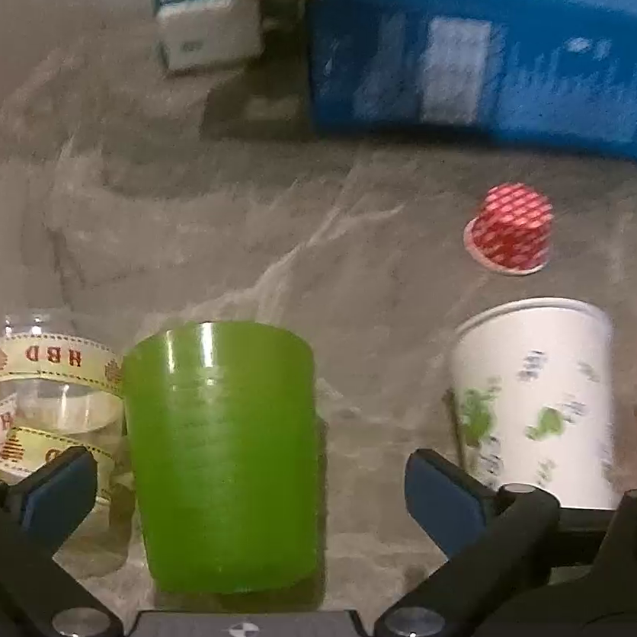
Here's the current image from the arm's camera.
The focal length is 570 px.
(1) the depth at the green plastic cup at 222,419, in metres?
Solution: 0.179 metres
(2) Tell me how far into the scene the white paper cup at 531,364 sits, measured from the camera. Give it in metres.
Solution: 0.180 metres
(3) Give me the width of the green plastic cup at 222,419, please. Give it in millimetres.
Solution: 62 millimetres
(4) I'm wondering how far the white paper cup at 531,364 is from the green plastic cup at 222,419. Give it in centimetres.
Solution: 10.8 centimetres
